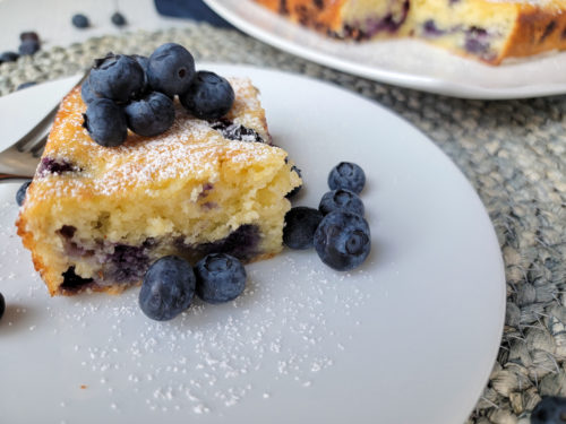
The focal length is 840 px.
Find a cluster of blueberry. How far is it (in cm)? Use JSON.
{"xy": [148, 94], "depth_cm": 24.5}
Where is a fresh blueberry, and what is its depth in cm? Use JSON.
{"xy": [166, 288], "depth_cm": 22.5}
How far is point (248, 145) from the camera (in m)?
0.24
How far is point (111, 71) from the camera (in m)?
0.24
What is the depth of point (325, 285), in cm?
24.1
